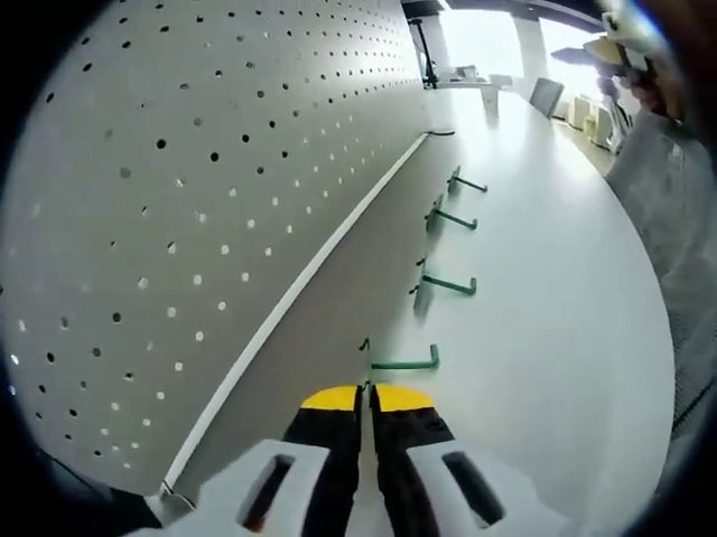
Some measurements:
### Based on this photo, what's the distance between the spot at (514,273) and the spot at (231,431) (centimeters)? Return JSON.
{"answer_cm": 23.7}

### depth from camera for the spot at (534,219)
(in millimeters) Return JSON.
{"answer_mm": 185}

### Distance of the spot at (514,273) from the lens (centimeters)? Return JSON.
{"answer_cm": 15.3}

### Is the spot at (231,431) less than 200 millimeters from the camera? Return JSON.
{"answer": true}

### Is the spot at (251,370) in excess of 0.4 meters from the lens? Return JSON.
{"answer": false}

